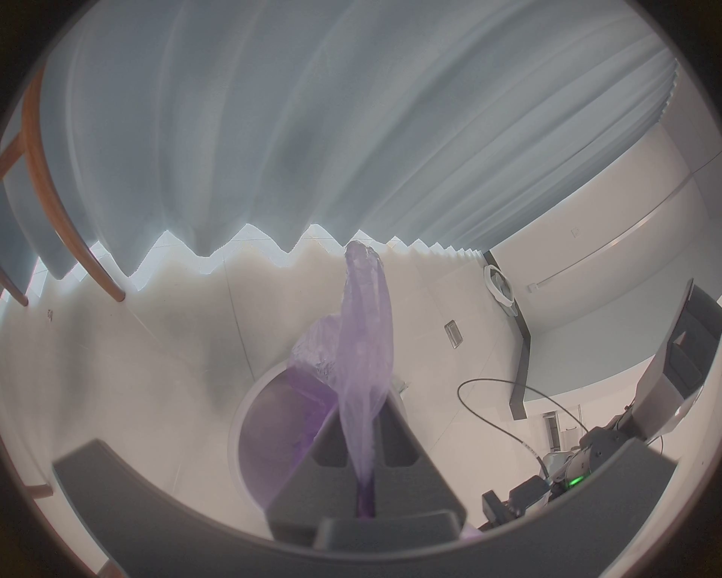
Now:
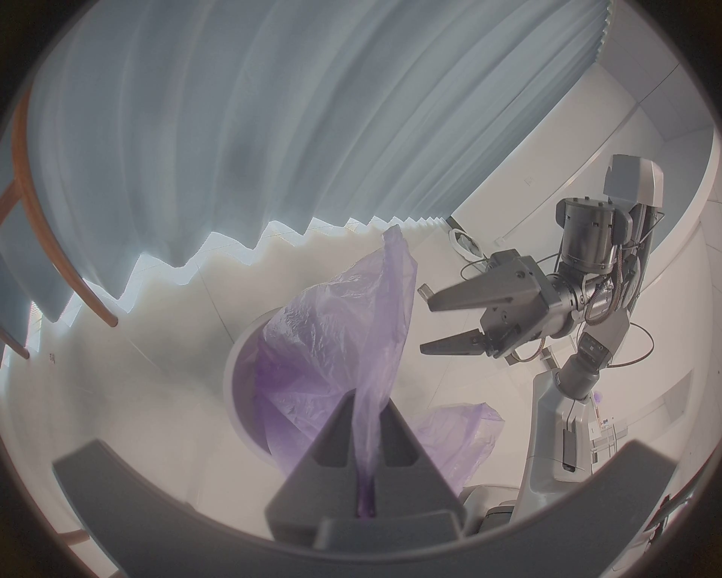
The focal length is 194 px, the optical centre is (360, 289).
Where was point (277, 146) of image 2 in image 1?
[344, 147]
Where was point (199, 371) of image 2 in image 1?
[202, 374]
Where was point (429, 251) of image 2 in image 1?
[463, 285]
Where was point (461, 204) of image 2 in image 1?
[502, 242]
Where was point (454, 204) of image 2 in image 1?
[496, 240]
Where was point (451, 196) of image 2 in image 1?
[496, 232]
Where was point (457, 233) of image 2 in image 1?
[492, 269]
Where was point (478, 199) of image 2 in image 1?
[521, 240]
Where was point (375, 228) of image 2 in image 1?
[414, 250]
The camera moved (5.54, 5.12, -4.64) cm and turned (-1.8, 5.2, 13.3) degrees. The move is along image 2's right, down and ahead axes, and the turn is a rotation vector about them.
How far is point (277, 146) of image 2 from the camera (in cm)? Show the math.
Match in image 1: (344, 147)
Lens distortion: too large to triangulate
Estimated depth ≈ 29.4 cm
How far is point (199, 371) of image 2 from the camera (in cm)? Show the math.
Match in image 1: (202, 374)
Lens distortion: too large to triangulate
Estimated depth ≈ 31.5 cm
